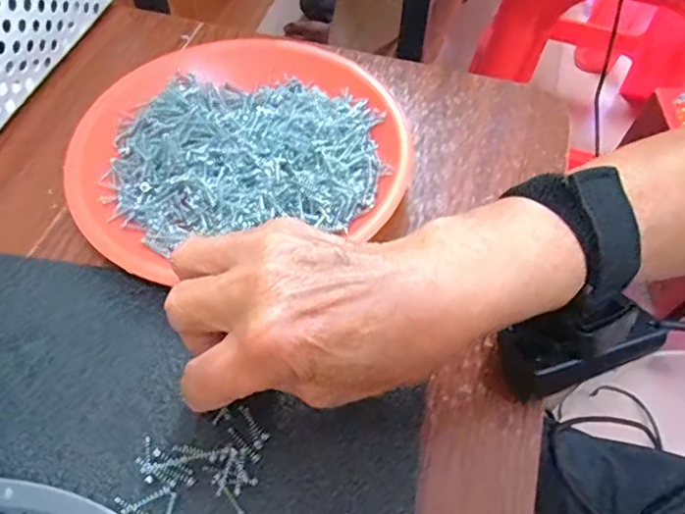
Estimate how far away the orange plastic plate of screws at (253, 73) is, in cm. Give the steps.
Edge pixels: (63, 194), (403, 114)
Real span ≈ 21.5 cm
Apparent span = √((403 − 63)² + (194 − 114)²) = 349 px
Focal length ≈ 550 px
Depth = focal length × real span / apparent span = 550 × 21.5 / 349 = 33.9 cm
